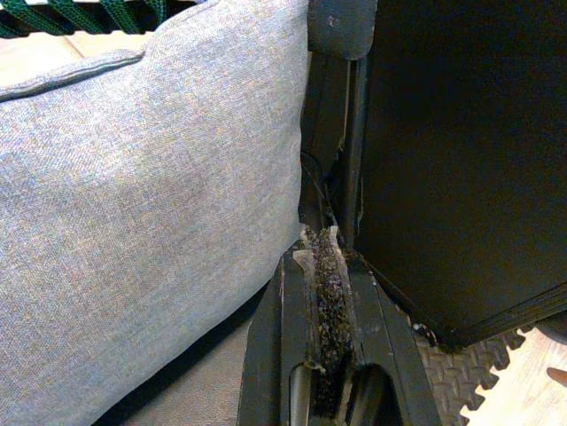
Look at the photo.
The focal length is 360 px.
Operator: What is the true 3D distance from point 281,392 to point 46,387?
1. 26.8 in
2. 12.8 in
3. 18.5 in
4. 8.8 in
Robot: 4
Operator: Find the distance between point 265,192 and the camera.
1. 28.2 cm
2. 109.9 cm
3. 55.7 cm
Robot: 1
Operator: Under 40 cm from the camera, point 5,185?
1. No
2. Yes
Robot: 2
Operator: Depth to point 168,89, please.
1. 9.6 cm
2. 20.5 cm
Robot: 2
